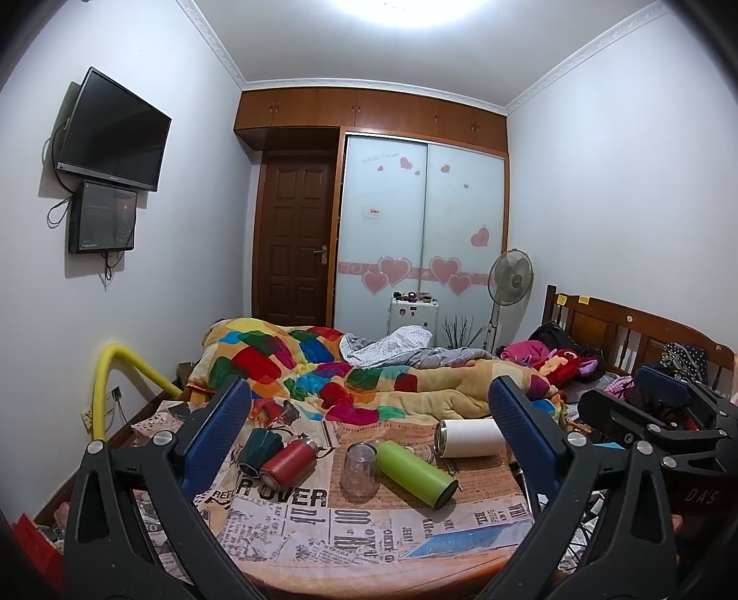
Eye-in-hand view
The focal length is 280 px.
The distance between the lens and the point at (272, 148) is 8.7 feet.
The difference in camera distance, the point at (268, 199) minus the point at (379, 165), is 1.9 feet.
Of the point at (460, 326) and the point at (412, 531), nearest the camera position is the point at (412, 531).
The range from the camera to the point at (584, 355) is 3.6 feet.
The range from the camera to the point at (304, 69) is 5.9 feet.
